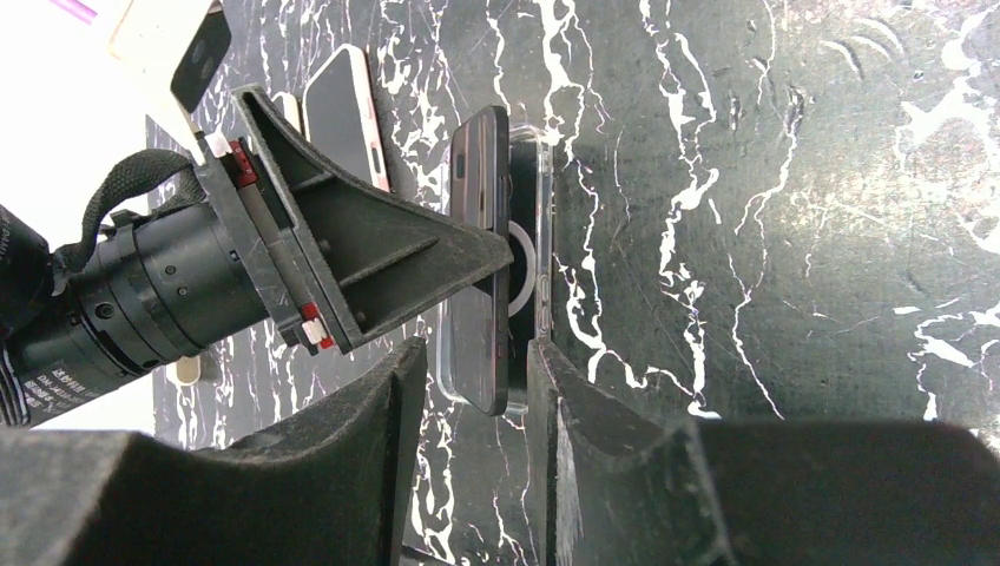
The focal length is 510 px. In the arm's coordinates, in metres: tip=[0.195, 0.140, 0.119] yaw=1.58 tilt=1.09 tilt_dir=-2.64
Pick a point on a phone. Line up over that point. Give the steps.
Phone: at (480, 142)
Spot straight below the gripper: (645, 329)
Error right in the image ≈ -0.064 m
Error up in the image ≈ 0.090 m
Image right, in the arm's axes = (cos(yaw), sin(yaw)) = (cos(1.58), sin(1.58)) = (-0.009, 1.000)
Image up, in the arm's axes = (-sin(yaw), cos(yaw)) = (-1.000, -0.009)
Move = error right × image right + error up × image up = -0.064 × (-0.009, 1.000) + 0.090 × (-1.000, -0.009) = (-0.089, -0.065) m
New position = tip + move = (0.195, 0.140) + (-0.089, -0.065) = (0.106, 0.075) m
Length of the move = √((-0.089)² + (-0.065)²) = 0.110 m
Lined up before moving (within 0.02 m)? 0.110 ≥ 0.02, so no
